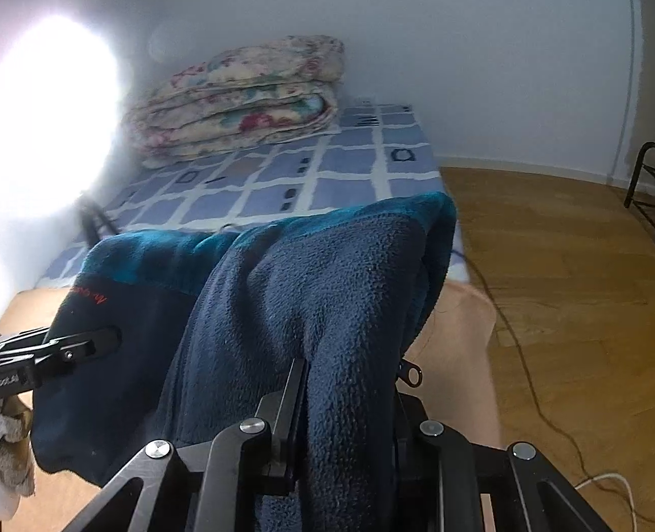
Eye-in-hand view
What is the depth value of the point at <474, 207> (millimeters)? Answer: 1084 millimeters
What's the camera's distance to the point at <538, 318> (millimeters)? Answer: 679 millimeters
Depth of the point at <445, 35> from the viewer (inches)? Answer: 39.0 inches
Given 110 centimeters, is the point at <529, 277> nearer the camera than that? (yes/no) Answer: yes
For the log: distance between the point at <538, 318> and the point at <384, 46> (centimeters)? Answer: 118.3 centimeters
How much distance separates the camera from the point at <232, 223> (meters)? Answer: 0.567 meters
